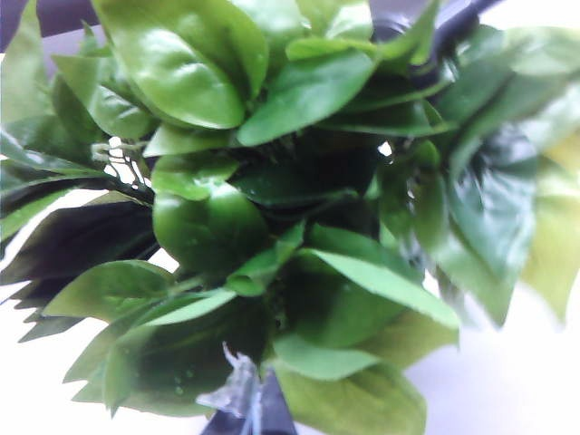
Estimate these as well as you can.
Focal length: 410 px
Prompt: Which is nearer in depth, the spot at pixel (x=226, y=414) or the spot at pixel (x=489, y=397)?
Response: spot at pixel (x=226, y=414)

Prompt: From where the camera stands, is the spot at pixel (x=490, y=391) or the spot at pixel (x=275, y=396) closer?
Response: spot at pixel (x=275, y=396)

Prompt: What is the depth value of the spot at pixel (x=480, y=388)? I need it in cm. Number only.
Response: 33.4

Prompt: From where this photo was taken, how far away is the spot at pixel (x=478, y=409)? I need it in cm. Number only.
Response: 32.7

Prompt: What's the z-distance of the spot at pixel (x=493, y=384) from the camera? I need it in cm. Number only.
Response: 33.5

